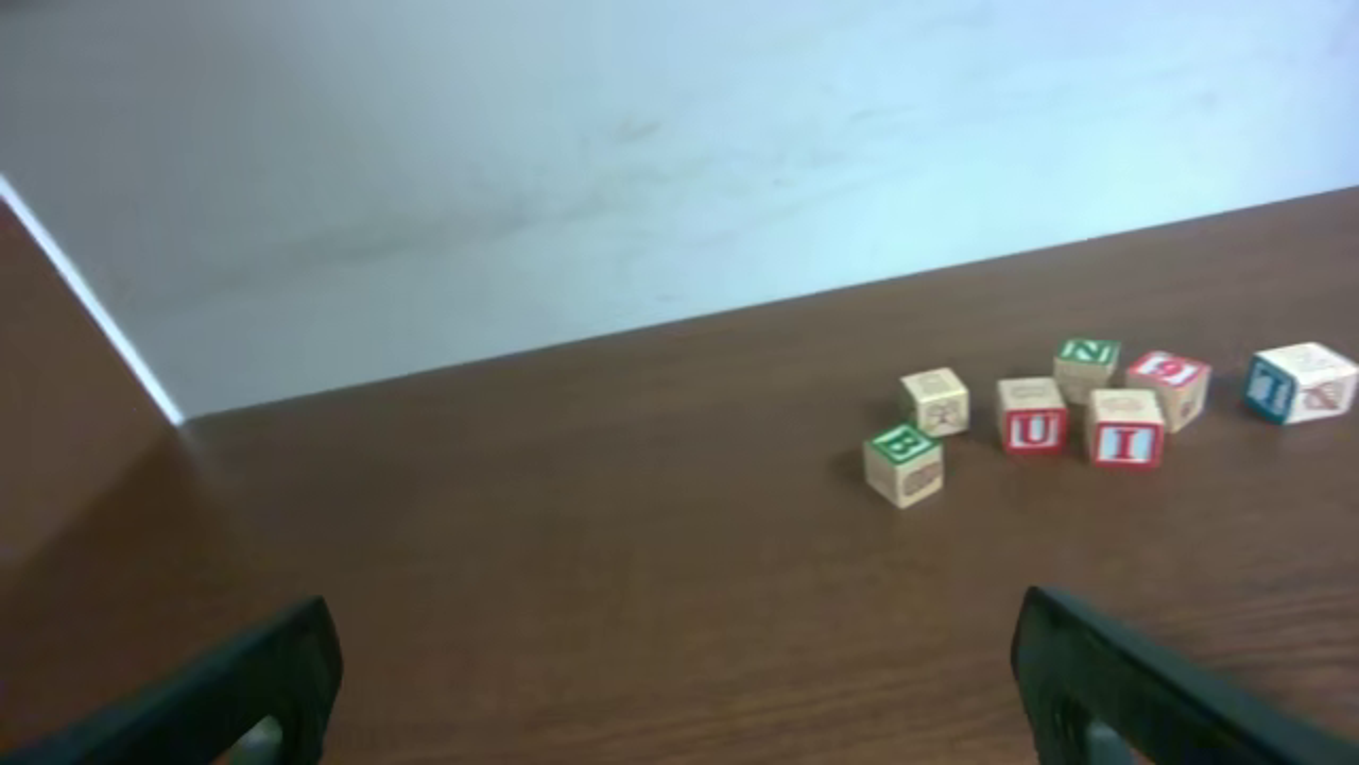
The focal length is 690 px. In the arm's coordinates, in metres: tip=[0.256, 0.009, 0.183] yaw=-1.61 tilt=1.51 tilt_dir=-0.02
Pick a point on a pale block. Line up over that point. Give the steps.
Pale block: pixel (931, 389)
Spot straight below the gripper: below the picture
Gap right in the picture ≈ 0.119 m
Gap up in the picture ≈ 0.292 m
Picture right, in the arm's axes = (cos(yaw), sin(yaw)) = (cos(-1.61), sin(-1.61)) = (-0.039, -0.999)
Picture up, in the arm's axes = (-sin(yaw), cos(yaw)) = (0.999, -0.039)
Move = gap right × picture right + gap up × picture up = 0.119 × (-0.039, -0.999) + 0.292 × (0.999, -0.039) = (0.287, -0.130) m
Target = tip + move = (0.256, 0.009) + (0.287, -0.130) = (0.543, -0.121) m
Distance to move = √(0.287² + (-0.130)²) = 0.315 m
Lined up already (within 0.02 m)? 0.315 ≥ 0.02, so no
